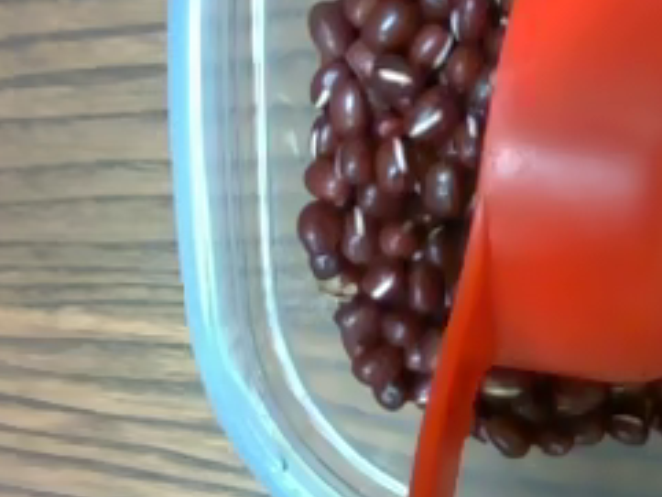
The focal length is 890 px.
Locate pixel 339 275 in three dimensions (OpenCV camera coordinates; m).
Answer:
(0.002, 0.004, 0.134)

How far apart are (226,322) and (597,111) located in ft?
0.171

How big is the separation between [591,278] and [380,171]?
0.039m

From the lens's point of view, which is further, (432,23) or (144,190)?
(144,190)

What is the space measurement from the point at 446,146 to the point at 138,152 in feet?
0.303

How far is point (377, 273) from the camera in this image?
13.0cm

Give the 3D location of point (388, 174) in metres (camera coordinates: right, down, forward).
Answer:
(0.009, -0.010, 0.126)

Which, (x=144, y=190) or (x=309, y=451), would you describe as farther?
(x=144, y=190)

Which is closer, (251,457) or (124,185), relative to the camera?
(251,457)

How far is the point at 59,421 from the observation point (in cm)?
21.1

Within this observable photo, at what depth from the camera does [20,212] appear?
0.207 m

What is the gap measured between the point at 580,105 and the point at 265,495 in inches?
5.12

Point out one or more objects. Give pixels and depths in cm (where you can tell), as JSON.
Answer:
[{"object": "clear tub", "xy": [232, 212]}, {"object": "red scoop", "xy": [627, 141], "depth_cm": 9.6}]

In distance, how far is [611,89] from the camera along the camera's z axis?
9.7 cm

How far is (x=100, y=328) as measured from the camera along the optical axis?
0.205 meters

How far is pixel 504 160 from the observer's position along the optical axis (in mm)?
98

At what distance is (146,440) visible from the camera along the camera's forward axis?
0.205 meters

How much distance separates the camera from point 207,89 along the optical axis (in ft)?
0.363
